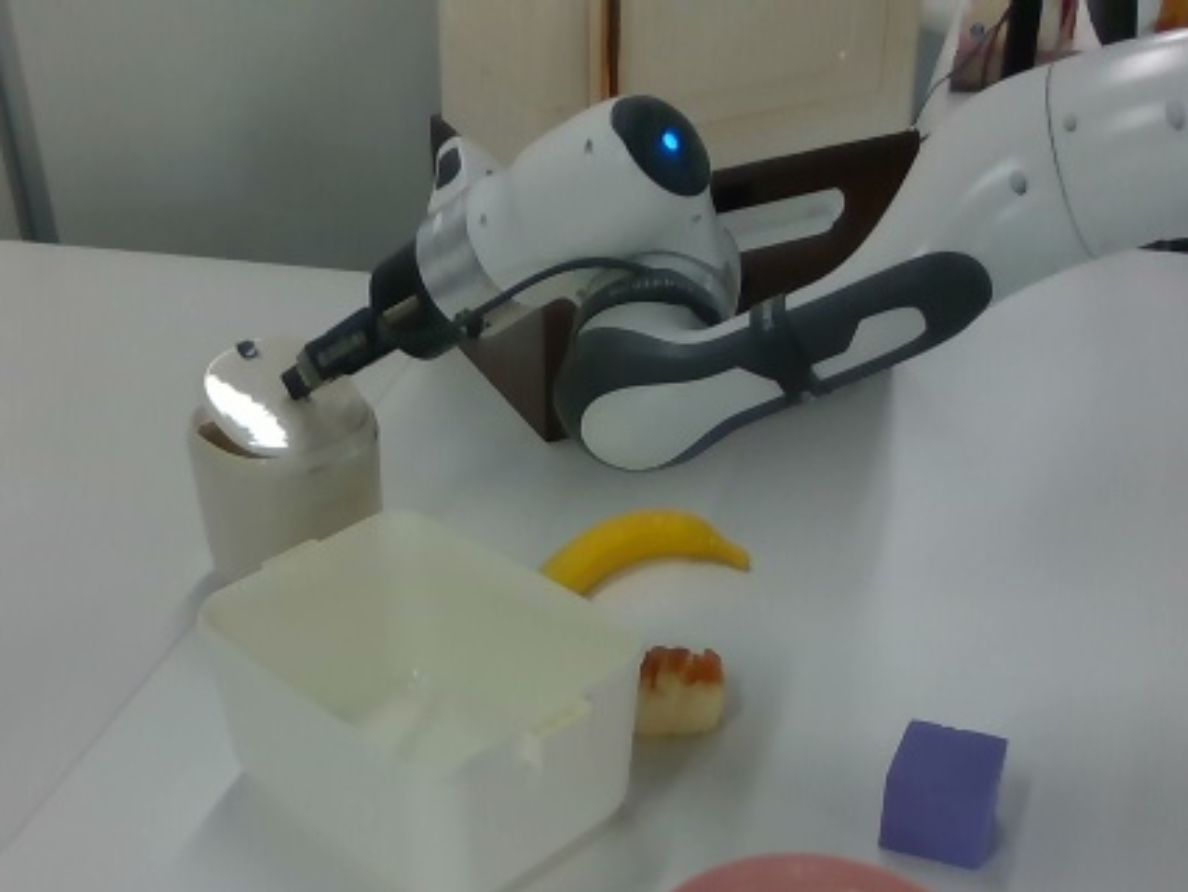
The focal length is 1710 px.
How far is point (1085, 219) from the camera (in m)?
0.913
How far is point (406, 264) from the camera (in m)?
1.114
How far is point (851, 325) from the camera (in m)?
0.955
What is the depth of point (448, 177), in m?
1.116
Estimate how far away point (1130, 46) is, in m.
0.902
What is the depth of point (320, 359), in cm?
114.8
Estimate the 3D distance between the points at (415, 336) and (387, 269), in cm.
4.8
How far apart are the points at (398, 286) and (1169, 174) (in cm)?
46.7
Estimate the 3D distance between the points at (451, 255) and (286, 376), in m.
0.203
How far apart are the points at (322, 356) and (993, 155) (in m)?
0.445
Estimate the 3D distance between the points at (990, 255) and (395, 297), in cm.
38.0
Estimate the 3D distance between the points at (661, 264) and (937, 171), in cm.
17.8
